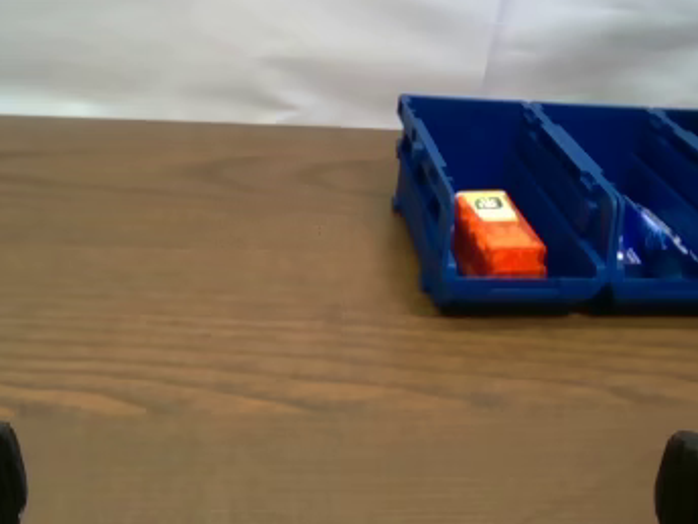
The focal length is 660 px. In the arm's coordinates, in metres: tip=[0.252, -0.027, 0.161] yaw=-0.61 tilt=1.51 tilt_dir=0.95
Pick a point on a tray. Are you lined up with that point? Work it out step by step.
Tray: at (506, 291)
Spot straight below the gripper: below the image
Error right in the image ~ 0.099 m
Error up in the image ~ 0.245 m
Image right, in the arm's axes = (cos(yaw), sin(yaw)) = (cos(-0.61), sin(-0.61)) = (0.820, -0.573)
Image up, in the arm's axes = (-sin(yaw), cos(yaw)) = (0.573, 0.820)
Move = error right * image right + error up * image up = 0.099 * (0.820, -0.573) + 0.245 * (0.573, 0.820) = (0.222, 0.144) m
Goal = tip + move = (0.252, -0.027) + (0.222, 0.144) = (0.474, 0.117) m
Distance to move = sqrt(0.222**2 + 0.144**2) = 0.265 m
Lined up (within 0.02 m)? 0.265 >= 0.02, so no
